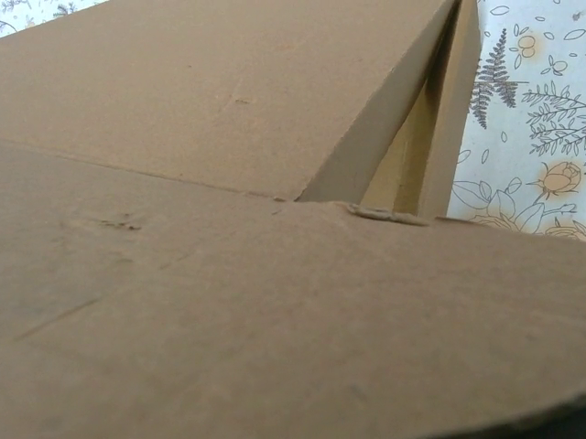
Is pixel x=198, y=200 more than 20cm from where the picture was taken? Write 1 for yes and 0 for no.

0

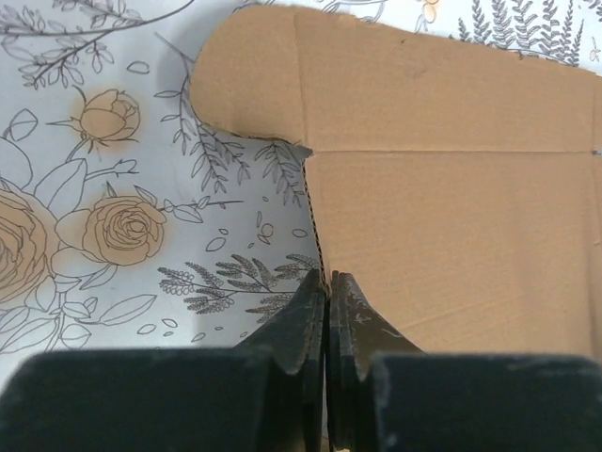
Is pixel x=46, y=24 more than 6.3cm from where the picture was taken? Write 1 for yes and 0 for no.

1

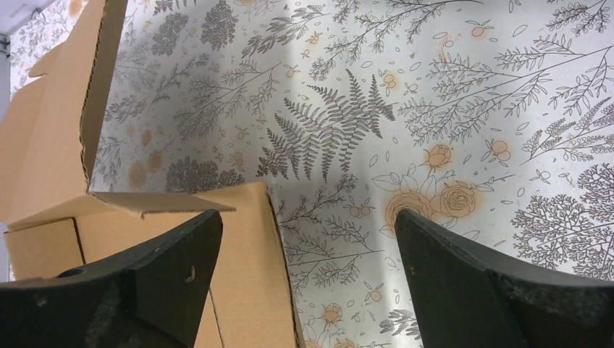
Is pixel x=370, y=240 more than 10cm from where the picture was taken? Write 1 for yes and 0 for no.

1

